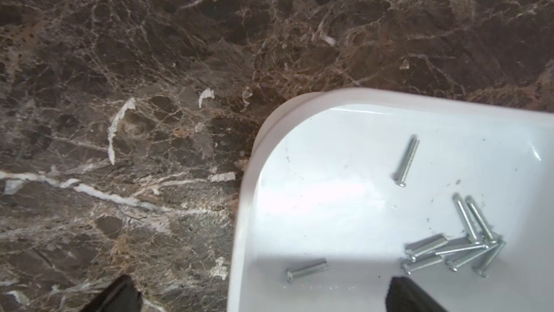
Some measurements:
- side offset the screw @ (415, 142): 0.104 m to the right
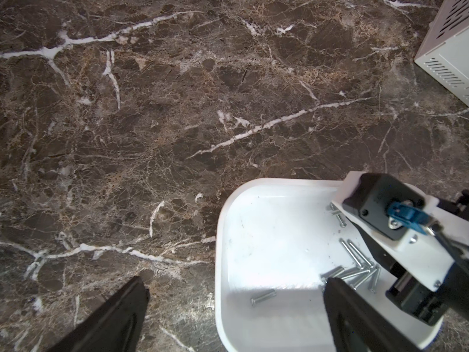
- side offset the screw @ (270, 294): 0.043 m to the right
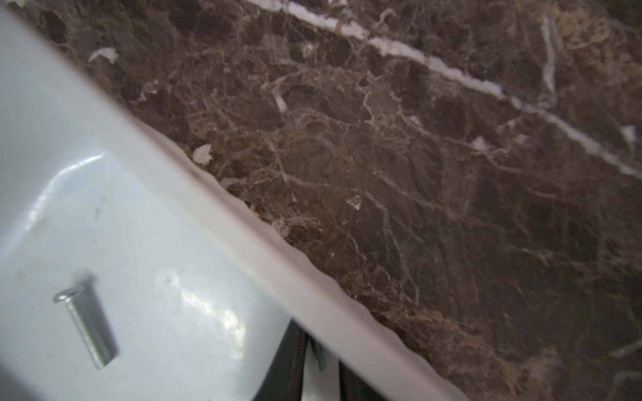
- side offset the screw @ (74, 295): 0.104 m to the left
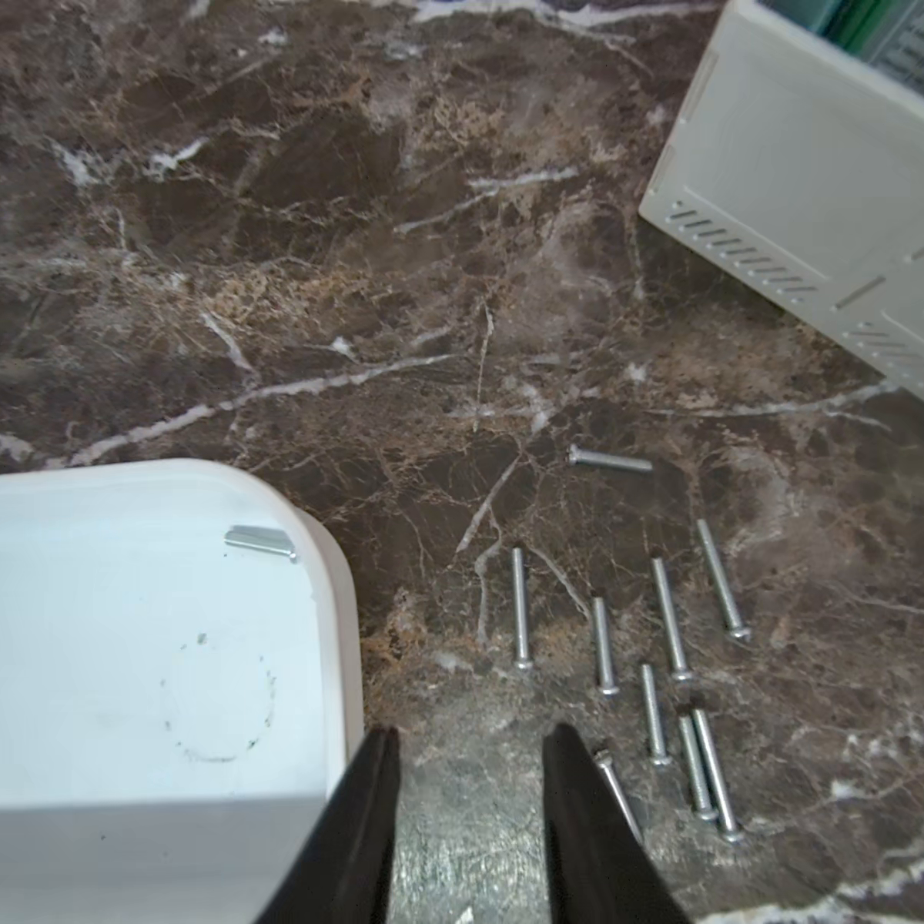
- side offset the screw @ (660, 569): 0.075 m to the right
